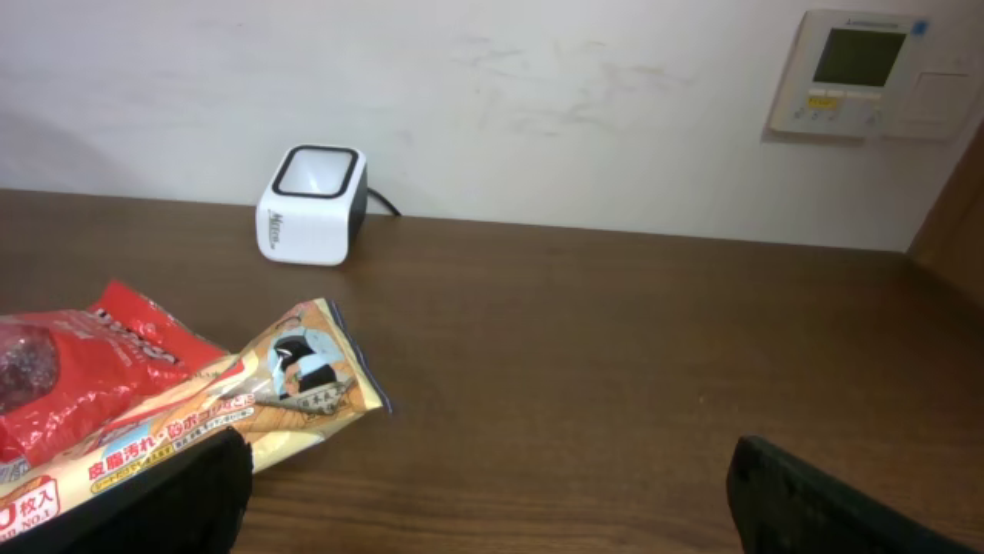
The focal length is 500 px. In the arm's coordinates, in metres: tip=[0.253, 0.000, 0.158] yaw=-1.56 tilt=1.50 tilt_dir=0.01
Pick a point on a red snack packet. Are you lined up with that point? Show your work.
Red snack packet: pixel (79, 362)
Spot straight below the gripper: below the image
Error right in the image ≈ -0.223 m
Error up in the image ≈ 0.149 m
Image right, in the arm's axes = (cos(yaw), sin(yaw)) = (cos(-1.56), sin(-1.56)) = (0.011, -1.000)
Image up, in the arm's axes = (-sin(yaw), cos(yaw)) = (1.000, 0.011)
Move = error right · image right + error up · image up = -0.223 · (0.011, -1.000) + 0.149 · (1.000, 0.011) = (0.147, 0.225) m
Goal = tip + move = (0.253, 0.000) + (0.147, 0.225) = (0.400, 0.225) m
Distance to move = √(0.147² + 0.225²) = 0.269 m
Lined up (within 0.02 m)? 0.269 ≥ 0.02, so no
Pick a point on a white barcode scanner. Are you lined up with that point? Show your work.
White barcode scanner: pixel (312, 203)
Spot straight below the gripper: below the image
Error right in the image ≈ -0.165 m
Error up in the image ≈ 0.384 m
Image right, in the arm's axes = (cos(yaw), sin(yaw)) = (cos(-1.56), sin(-1.56)) = (0.011, -1.000)
Image up, in the arm's axes = (-sin(yaw), cos(yaw)) = (1.000, 0.011)
Move = error right · image right + error up · image up = -0.165 · (0.011, -1.000) + 0.384 · (1.000, 0.011) = (0.382, 0.169) m
Goal = tip + move = (0.253, 0.000) + (0.382, 0.169) = (0.635, 0.169) m
Distance to move = √(0.382² + 0.169²) = 0.418 m
Lined up (within 0.02 m)? 0.418 ≥ 0.02, so no
